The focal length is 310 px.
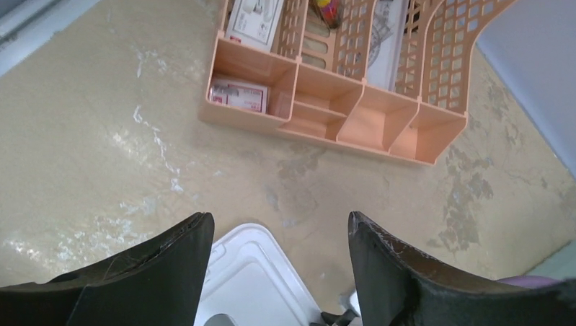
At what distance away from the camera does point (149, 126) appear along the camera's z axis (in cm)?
34.4

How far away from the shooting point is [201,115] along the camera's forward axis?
1.143 ft

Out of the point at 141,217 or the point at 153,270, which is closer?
the point at 153,270

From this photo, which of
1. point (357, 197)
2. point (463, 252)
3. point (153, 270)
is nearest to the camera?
point (153, 270)

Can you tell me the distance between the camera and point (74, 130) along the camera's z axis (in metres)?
0.319

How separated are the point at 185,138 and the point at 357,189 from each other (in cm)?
23.7

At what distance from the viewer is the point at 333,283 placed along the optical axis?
1.348 ft

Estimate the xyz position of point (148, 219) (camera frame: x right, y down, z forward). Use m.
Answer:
(-0.151, 0.061, 0.337)

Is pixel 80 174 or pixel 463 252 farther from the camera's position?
pixel 463 252

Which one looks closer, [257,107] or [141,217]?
[141,217]

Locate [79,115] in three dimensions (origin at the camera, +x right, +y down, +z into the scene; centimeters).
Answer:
(-21.4, -4.8, 32.2)

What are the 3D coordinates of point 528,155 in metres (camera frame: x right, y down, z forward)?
(0.457, -0.014, 0.571)

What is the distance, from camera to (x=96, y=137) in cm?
32.6

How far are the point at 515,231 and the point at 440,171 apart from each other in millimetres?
210

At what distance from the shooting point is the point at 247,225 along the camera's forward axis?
366mm

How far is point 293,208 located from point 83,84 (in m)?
0.270

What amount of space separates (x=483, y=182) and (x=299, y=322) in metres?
0.391

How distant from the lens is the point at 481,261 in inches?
20.11

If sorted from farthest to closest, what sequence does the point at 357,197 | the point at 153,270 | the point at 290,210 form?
the point at 357,197 → the point at 290,210 → the point at 153,270

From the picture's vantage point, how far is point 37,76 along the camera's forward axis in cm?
31.1

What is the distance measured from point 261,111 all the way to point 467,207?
0.383m

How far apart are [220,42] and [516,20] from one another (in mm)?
485

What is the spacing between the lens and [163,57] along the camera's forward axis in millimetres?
354
